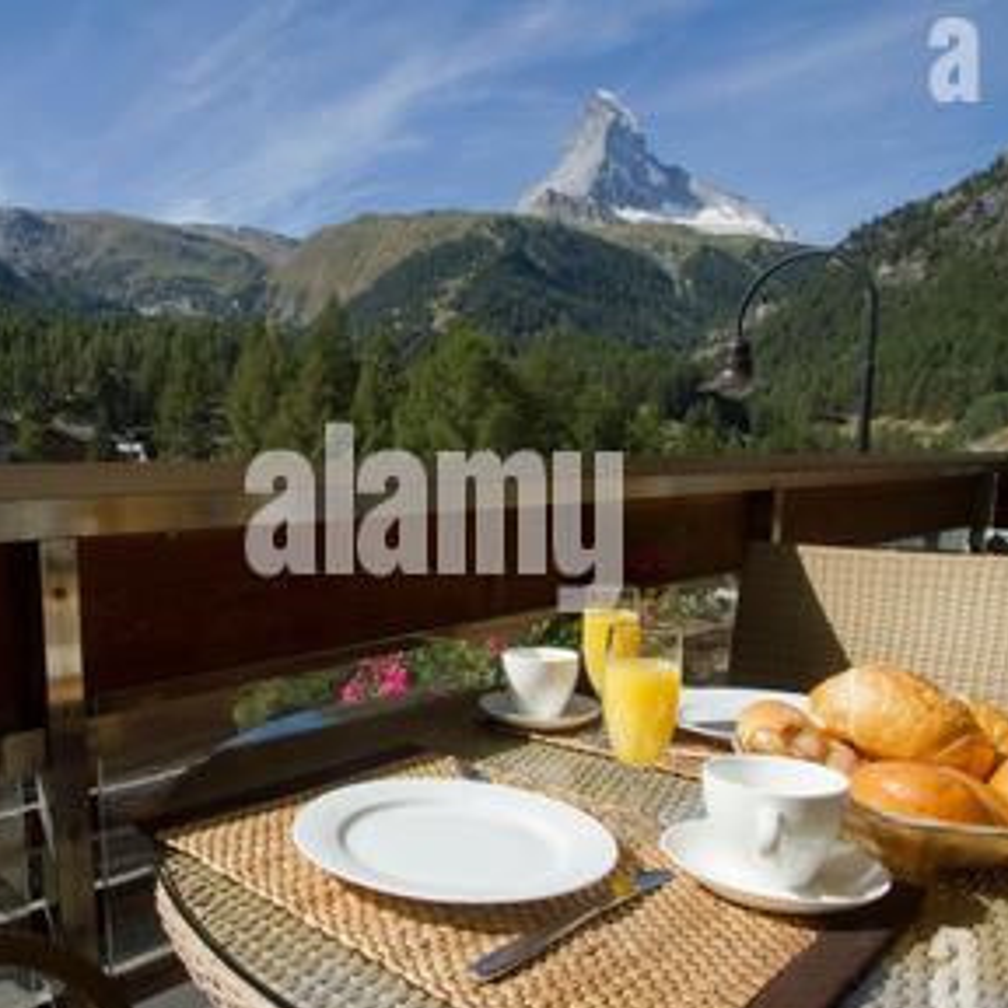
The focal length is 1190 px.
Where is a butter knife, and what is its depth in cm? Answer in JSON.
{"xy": [565, 925], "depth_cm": 72.7}
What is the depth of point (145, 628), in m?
1.235
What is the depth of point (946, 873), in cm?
82.9
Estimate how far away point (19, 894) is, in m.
1.160
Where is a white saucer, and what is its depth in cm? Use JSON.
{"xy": [813, 897], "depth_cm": 75.7}
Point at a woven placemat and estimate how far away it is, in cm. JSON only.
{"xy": [558, 992], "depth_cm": 66.2}
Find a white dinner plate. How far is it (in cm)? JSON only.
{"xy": [453, 841], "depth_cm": 83.9}
